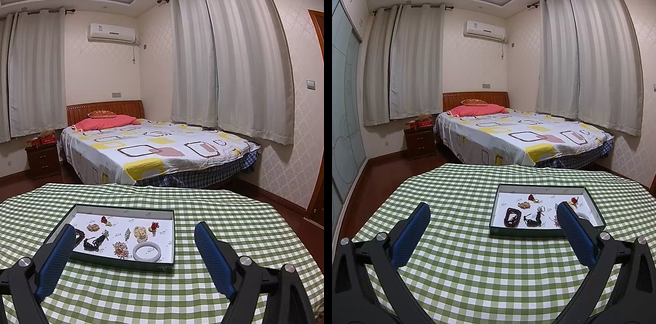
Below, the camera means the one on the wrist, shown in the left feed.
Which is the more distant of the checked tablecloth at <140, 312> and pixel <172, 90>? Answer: pixel <172, 90>
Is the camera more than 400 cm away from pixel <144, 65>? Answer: no
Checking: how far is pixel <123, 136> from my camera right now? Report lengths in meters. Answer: approximately 1.521 m
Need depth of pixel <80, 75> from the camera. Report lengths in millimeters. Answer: approximately 2302 mm
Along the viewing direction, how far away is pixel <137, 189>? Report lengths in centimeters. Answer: approximately 73.0 cm
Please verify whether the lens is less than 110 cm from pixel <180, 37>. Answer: no
